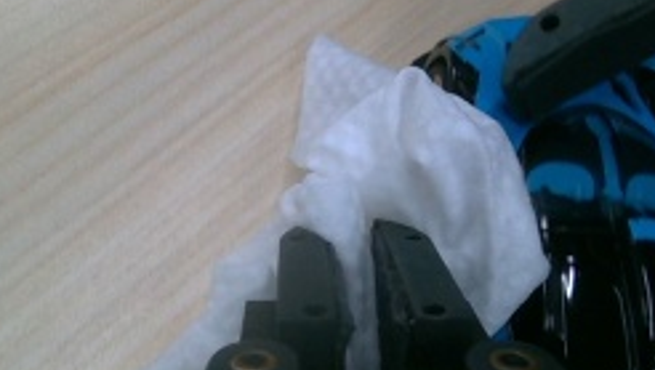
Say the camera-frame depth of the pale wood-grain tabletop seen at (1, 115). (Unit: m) Roughly 0.118 metres.
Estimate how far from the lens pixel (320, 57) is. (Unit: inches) I'd estimate 5.3 inches.
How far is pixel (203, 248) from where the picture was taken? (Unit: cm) Around 11.6 centimetres.
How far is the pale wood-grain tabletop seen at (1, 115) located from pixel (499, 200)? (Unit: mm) About 100 millimetres.
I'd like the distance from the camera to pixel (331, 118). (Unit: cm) The depth is 12.2 centimetres.
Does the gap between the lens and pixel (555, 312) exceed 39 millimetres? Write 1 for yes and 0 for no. 1
